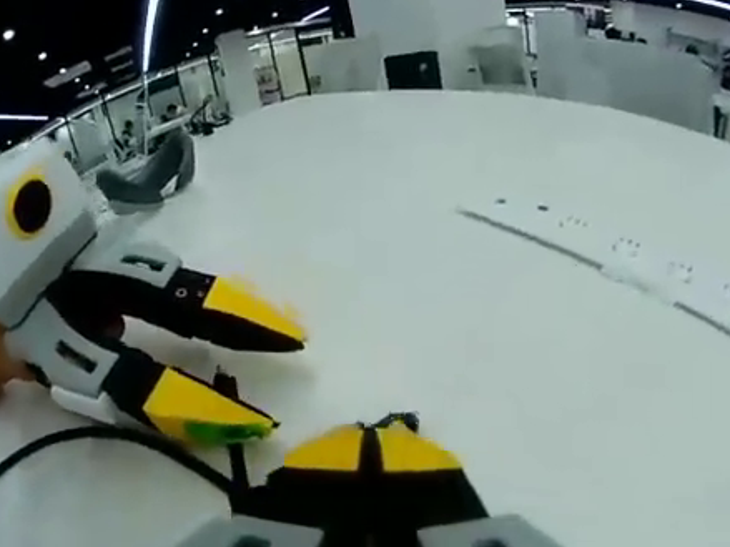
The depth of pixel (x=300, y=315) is 20.0 centimetres.
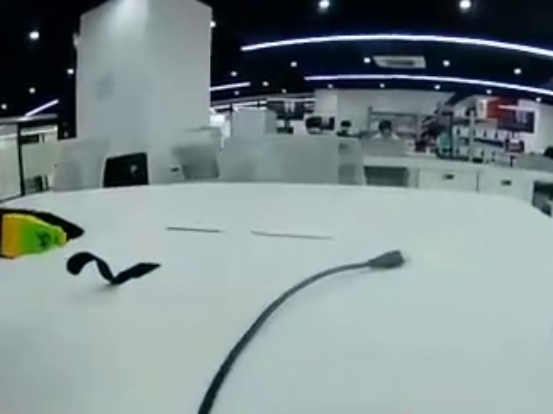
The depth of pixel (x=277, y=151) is 129.3 centimetres.
